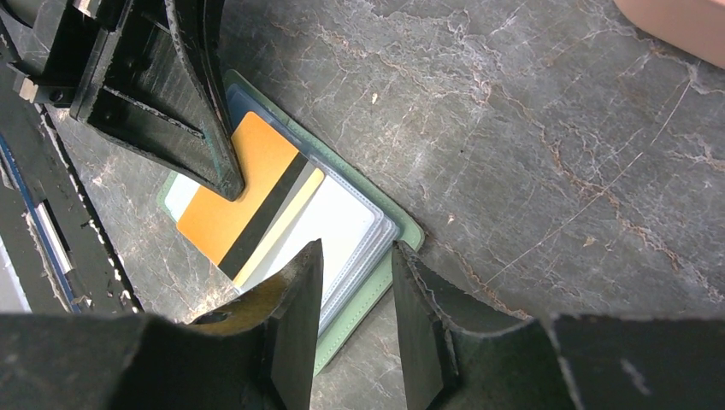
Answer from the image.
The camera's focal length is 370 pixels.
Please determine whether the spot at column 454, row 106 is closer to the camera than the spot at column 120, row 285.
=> Yes.
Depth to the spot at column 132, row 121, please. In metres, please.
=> Approximately 0.191 m.
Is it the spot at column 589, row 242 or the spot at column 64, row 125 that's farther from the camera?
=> The spot at column 64, row 125.
